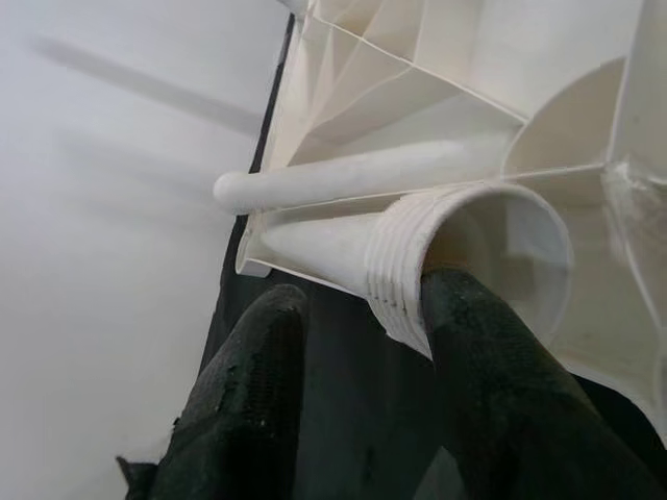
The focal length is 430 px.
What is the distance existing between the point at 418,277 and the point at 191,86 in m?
0.723

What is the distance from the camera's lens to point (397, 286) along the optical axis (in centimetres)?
10.0

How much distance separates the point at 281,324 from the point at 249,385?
1.6 cm

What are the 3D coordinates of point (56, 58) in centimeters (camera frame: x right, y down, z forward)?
(-43.1, -29.4, 64.3)

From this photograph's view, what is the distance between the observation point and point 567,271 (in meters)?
0.106

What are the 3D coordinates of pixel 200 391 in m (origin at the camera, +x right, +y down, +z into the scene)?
(-0.022, 0.022, 0.067)

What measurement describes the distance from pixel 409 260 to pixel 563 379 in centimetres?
4.1

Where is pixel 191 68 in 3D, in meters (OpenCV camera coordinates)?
(-0.245, -0.303, 0.699)

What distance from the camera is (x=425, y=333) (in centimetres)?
9.0

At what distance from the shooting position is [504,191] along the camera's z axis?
0.338ft

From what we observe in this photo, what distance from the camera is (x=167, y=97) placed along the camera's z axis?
698 mm

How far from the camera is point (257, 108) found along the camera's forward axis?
2.429 feet

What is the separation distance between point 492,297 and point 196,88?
2.424ft

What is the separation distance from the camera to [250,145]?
0.750 m

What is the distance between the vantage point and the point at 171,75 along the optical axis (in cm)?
69.3

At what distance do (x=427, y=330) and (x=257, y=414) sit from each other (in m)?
0.037

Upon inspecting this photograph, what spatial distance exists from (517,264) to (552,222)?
14 millimetres

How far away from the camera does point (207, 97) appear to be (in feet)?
2.347
